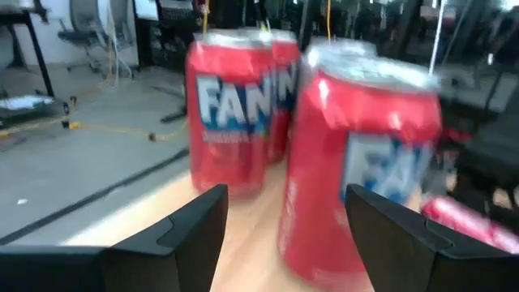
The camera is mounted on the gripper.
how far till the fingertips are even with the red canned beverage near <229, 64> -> ~75 millimetres
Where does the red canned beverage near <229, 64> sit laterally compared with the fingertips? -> left 30 millimetres
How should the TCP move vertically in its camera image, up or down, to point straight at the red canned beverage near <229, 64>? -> up
